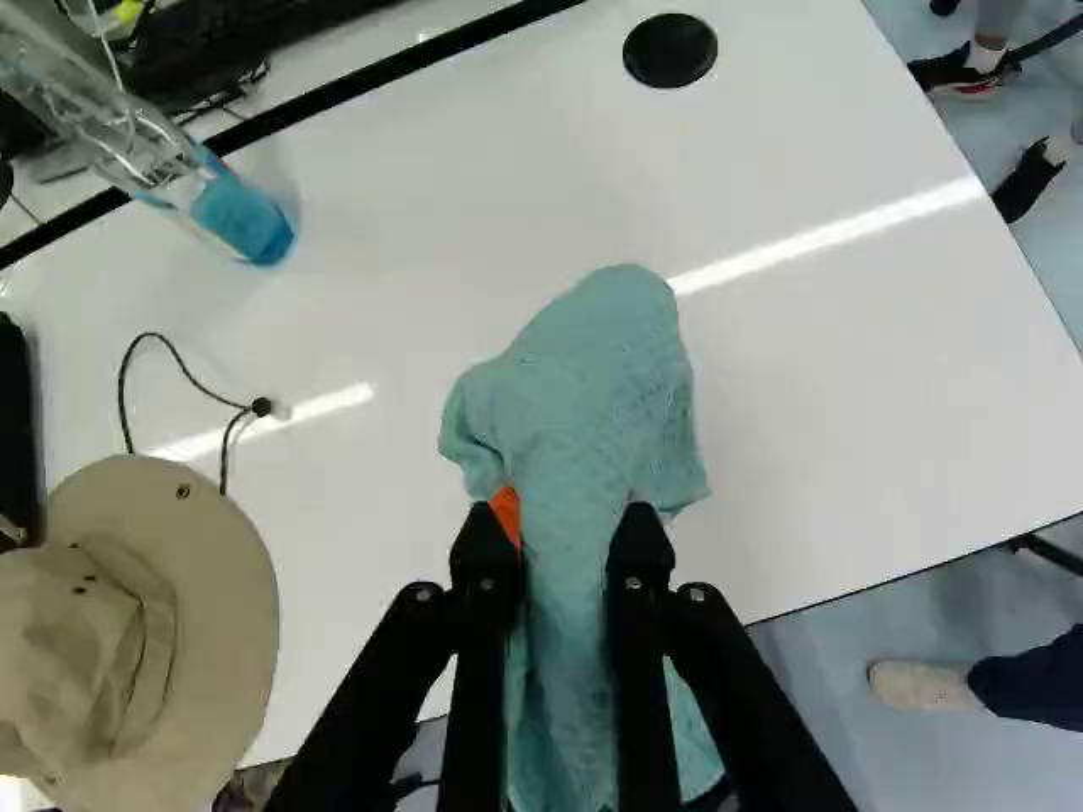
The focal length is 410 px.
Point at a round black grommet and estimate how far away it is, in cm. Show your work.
Position in the image: (670, 49)
Opposite edges: (623, 50), (716, 50)
Apparent size = 716 - 623 = 93 px
True size ≈ 8.9 cm
Depth = focal length × true size / apparent size = 410 × 8.9 / 93 = 39.2 cm
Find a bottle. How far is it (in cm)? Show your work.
Position in the image: (129, 142)
Opposite edges: (107, 180), (162, 113)
Apparent size = √((162 - 107)² + (180 - 113)²) = 87 px
True size ≈ 6.4 cm
Depth = focal length × true size / apparent size = 410 × 6.4 / 87 = 30.2 cm
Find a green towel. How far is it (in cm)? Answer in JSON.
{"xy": [577, 415], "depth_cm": 11.8}
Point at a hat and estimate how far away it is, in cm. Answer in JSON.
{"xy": [141, 616], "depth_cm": 31.7}
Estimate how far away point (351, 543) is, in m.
0.346
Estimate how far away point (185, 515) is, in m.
0.365
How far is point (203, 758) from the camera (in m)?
0.305
